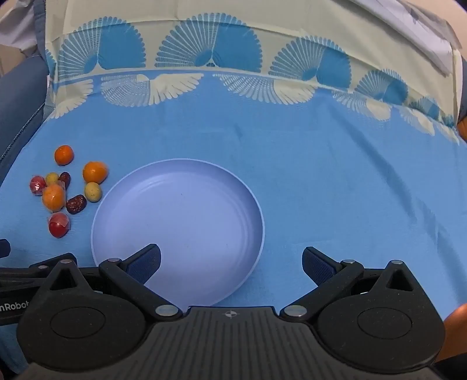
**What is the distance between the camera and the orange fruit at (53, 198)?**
22.9 centimetres

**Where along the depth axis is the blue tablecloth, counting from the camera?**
33.7 centimetres

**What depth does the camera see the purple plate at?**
25.4 centimetres

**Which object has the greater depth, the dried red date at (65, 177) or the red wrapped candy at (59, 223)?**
the dried red date

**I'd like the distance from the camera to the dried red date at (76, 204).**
24.5 centimetres

